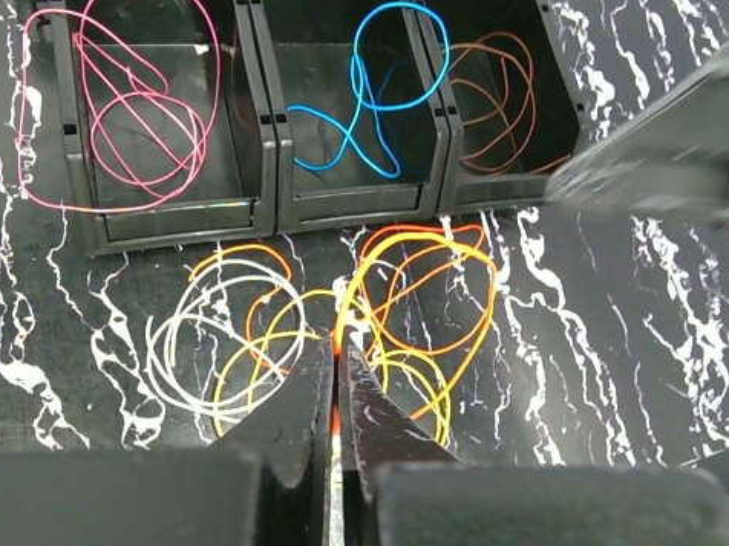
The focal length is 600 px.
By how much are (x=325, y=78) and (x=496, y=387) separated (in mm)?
278

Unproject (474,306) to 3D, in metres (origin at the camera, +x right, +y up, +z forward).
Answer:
(0.084, -0.026, 0.465)

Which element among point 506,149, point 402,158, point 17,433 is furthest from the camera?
point 506,149

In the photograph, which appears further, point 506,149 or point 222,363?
point 506,149

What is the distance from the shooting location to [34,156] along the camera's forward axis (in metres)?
0.393

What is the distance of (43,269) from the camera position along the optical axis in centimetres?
37.3

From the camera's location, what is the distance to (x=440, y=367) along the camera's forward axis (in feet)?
1.443

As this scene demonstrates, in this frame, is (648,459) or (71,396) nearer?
(71,396)

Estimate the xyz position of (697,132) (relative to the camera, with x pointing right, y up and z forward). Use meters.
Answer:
(0.140, 0.059, 0.255)

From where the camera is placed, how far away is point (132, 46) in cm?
43.7

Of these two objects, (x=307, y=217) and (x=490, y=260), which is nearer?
(x=307, y=217)

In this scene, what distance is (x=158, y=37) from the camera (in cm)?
43.8

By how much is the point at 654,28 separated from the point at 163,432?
2.036 feet

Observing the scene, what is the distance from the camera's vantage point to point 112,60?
1.387 feet

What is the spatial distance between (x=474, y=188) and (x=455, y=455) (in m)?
0.379

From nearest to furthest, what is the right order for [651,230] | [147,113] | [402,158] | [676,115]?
[676,115] < [147,113] < [402,158] < [651,230]

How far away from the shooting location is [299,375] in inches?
4.66

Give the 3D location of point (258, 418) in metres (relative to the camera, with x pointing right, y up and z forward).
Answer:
(-0.017, -0.023, 0.094)

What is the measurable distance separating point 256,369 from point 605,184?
0.802 ft

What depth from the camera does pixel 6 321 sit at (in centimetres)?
35.8

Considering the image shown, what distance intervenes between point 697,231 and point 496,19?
0.896ft

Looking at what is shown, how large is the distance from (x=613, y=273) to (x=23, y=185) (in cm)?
46.2

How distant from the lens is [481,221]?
1.611ft
